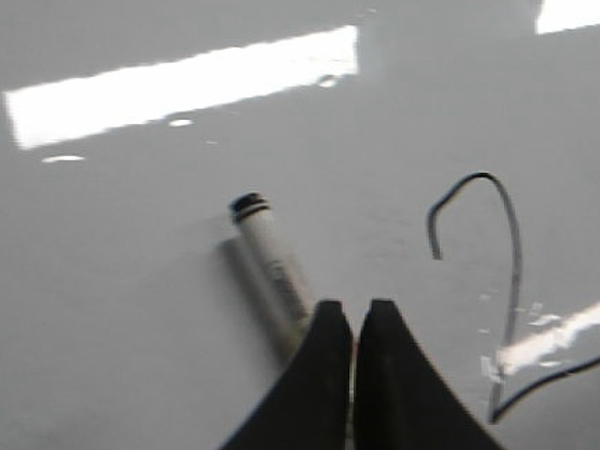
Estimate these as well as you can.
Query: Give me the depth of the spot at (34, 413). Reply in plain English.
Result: Relative to the camera, the spot at (34, 413) sits at a depth of 24.3 centimetres.
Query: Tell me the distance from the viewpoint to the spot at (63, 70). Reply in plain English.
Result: The camera is separated from the spot at (63, 70) by 28.6 centimetres.
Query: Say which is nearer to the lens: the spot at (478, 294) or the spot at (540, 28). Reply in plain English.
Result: Checking the spot at (478, 294) against the spot at (540, 28), the one with less depth is the spot at (478, 294).
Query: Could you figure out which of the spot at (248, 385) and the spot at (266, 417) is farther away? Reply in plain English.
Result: Of the two, the spot at (248, 385) and the spot at (266, 417), the farther is the spot at (248, 385).
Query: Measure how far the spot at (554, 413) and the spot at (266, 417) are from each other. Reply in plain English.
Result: The vector from the spot at (554, 413) to the spot at (266, 417) has a length of 25.5 centimetres.
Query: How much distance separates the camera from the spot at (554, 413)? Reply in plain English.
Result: From the viewpoint of this photo, the spot at (554, 413) is 30.1 centimetres away.
